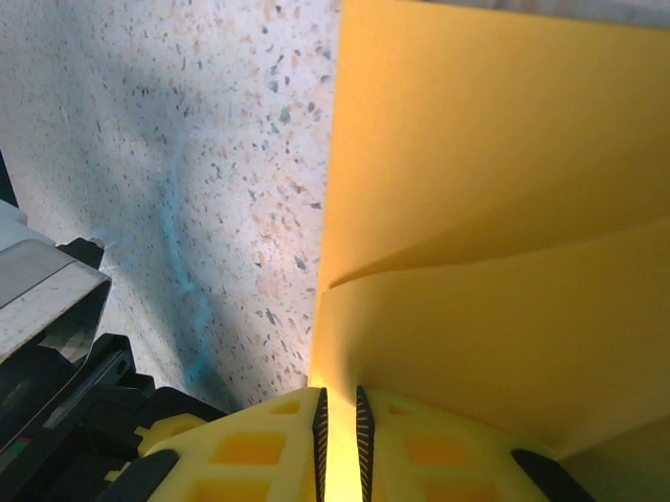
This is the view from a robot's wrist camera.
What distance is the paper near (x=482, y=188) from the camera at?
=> Around 0.059 metres
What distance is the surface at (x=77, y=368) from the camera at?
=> Around 0.145 metres
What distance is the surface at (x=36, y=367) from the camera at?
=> Around 0.111 metres
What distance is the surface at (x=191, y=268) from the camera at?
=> Around 0.156 metres
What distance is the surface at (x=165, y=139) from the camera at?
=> Around 0.140 metres
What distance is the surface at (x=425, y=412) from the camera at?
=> Around 0.075 metres
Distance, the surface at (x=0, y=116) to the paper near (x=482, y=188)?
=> Around 0.503 metres
